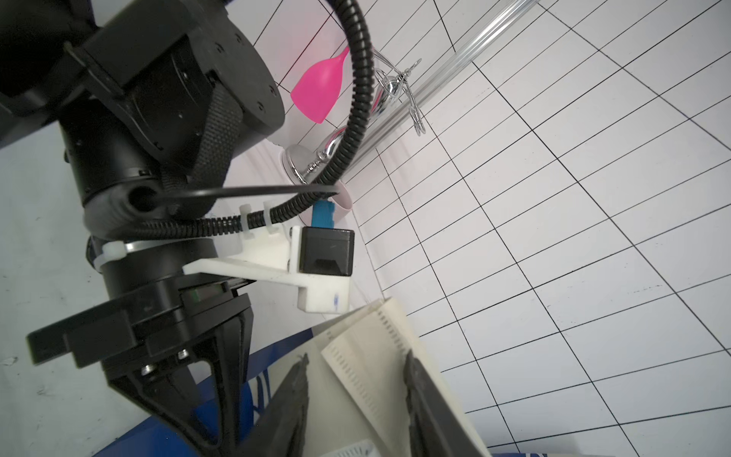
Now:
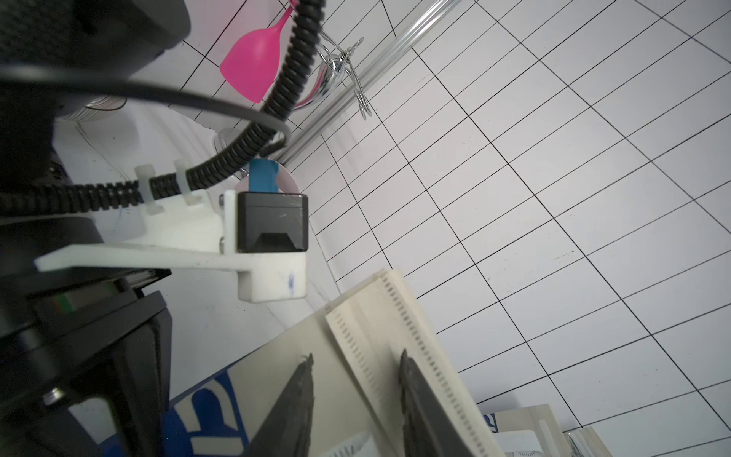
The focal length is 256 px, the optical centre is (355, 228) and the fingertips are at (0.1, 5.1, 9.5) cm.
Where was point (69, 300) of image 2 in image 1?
[197, 294]
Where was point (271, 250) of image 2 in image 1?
[323, 272]
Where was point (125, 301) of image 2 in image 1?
[226, 298]
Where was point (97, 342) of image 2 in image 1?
[209, 323]
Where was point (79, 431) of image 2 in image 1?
[192, 383]
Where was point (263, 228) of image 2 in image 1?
[318, 255]
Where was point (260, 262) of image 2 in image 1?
[314, 281]
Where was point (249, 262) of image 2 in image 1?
[306, 281]
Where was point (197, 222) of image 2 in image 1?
[274, 247]
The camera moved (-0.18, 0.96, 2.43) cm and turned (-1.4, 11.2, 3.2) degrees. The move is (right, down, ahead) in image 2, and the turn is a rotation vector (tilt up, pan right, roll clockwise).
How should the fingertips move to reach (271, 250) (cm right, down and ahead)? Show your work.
Match in image 1: (323, 272)
Lens distortion: small, but non-square pixels can throw off triangulation
Estimated depth ≈ 11.9 cm
Right of the camera = (x − centre x) × depth ÷ focal length = (271 − 355) × 11.9 ÷ 256 = -3.9 cm
Down from the camera = (y − centre y) × depth ÷ focal length = (250 − 228) × 11.9 ÷ 256 = 1.0 cm
Offset = (right, down, depth) − fingertips = (-3.9, 1.0, 11.9) − (0.1, 5.1, 9.5) = (-4.0, -4.1, 2.4) cm
Would closing now pinch that exact spot? no
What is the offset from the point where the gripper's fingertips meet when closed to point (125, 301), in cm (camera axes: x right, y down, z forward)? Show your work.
Match in image 1: (226, 298)
Lens distortion: small
With the camera's turn undone = (226, 298) rotated by (1.4, -11.2, -3.2) degrees = (161, 309)
Parallax in x = 161 − 125 = 36 px
Pixels from centre = 161 − 355 = -194 px
Depth = (focal length × move right − pixels from centre × move ahead) ÷ parallax = (256 × (-0.18) − (-194) × 2.43) ÷ 36 = (-46.08 − (-471.42)) ÷ 36 = 425.34 ÷ 36 = 11.8 cm
Right of the camera ≈ -10.6 cm
Down from the camera ≈ 3.1 cm
Offset = (right, down, depth) − fingertips = (-10.6, 3.1, 11.8) − (0.1, 5.1, 9.5) = (-10.7, -2.0, 2.3) cm
Would closing now pinch that exact spot? no
